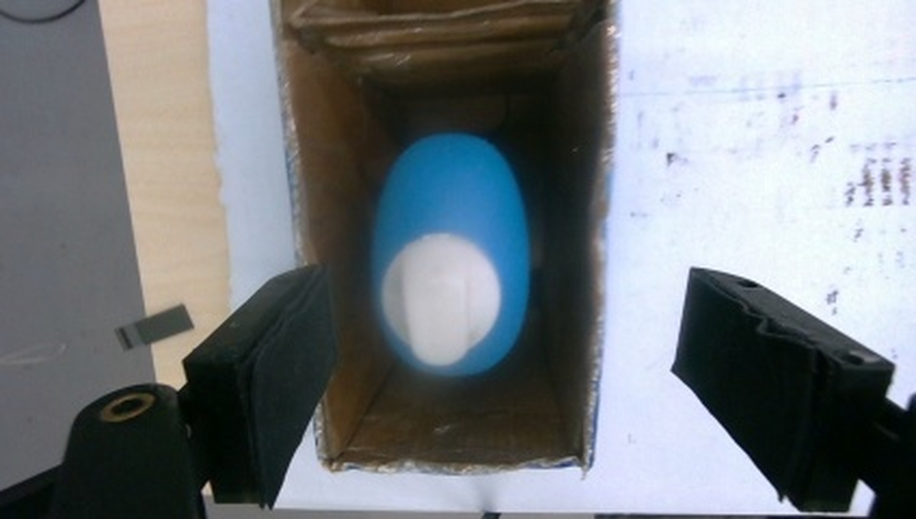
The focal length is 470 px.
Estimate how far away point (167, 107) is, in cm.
32.2
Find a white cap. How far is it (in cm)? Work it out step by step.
Pixel: (439, 284)
Endpoints: (400, 251), (480, 339)
Size in pixels = √((480 − 400)² + (339 − 251)²) = 119 px
Real size ≈ 3.2 cm
Distance = focal length × real size / size in pixels = 470 × 3.2 / 119 = 12.6 cm
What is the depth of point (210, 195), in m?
0.329
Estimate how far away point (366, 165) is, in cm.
21.7
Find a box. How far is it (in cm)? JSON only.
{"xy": [409, 70], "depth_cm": 21.3}
